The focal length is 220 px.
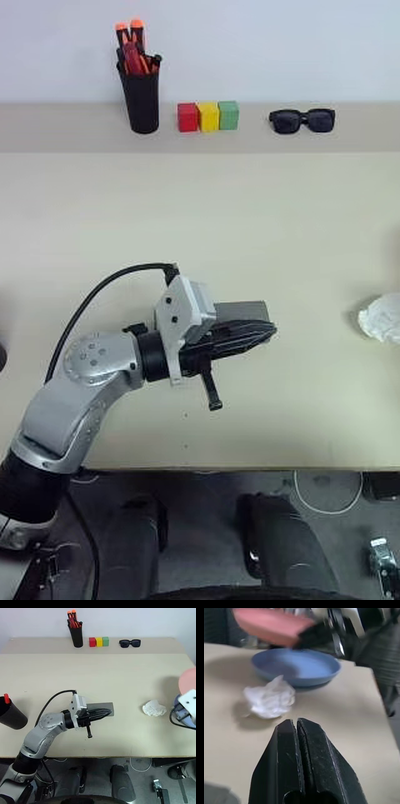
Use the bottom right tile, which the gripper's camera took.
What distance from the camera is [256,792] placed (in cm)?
6.0

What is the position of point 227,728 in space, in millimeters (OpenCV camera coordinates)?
(-100, 30, 280)

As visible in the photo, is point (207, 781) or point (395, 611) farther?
point (395, 611)

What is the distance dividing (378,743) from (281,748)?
0.251 m

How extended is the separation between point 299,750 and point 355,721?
0.273 meters

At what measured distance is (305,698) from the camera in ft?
1.207

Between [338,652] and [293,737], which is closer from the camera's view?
[293,737]

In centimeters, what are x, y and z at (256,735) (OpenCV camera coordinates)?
(-5.8, 3.8, 27.5)

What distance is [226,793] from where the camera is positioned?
0.627 feet

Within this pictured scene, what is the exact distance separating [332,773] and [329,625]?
0.283 m

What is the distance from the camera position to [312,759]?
6.6cm

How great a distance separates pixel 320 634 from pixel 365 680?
0.605ft

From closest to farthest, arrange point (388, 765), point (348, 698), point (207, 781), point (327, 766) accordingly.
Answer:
1. point (327, 766)
2. point (207, 781)
3. point (388, 765)
4. point (348, 698)

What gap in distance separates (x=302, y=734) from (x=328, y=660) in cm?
43.3

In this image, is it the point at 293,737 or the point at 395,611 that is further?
the point at 395,611

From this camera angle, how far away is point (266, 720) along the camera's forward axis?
0.307 meters

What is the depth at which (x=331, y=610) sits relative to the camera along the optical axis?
0.984 ft

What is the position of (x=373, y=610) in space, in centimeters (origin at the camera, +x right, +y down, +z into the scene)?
(10.3, -13.9, 32.6)

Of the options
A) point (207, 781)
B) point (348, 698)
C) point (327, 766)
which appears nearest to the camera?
point (327, 766)

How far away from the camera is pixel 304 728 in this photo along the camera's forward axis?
0.079m

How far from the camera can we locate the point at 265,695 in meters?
0.298

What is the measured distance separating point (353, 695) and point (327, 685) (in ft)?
0.171

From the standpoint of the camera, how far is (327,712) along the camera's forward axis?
345mm
